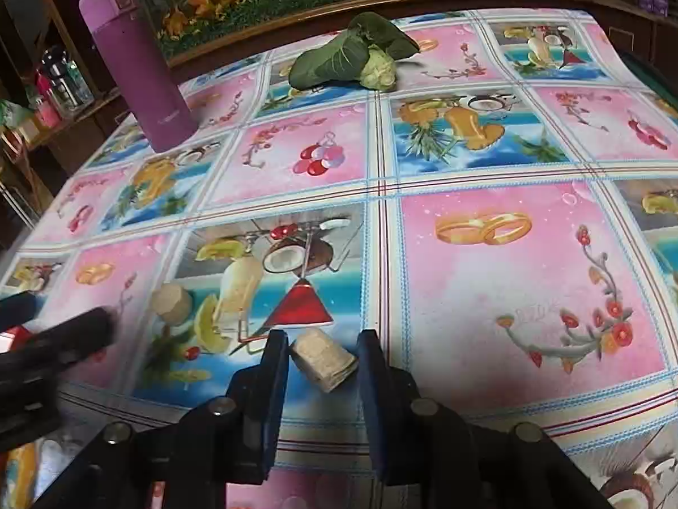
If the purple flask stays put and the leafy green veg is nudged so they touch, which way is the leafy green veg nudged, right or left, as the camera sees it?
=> Left.
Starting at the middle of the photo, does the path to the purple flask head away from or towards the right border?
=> Away from.
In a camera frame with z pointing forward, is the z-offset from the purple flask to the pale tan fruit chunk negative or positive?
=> Negative.
